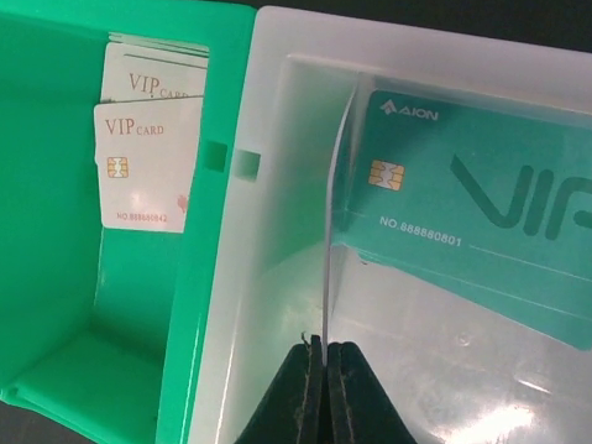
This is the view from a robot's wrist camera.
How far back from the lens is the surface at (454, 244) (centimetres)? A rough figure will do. Roughly 15cm.
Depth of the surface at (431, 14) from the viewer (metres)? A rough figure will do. That's 0.16m.
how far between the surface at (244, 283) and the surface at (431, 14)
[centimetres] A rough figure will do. Roughly 11cm.
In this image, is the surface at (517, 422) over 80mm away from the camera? yes
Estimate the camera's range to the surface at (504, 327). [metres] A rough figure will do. Close to 0.17m.
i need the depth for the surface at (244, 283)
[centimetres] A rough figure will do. Around 12cm.
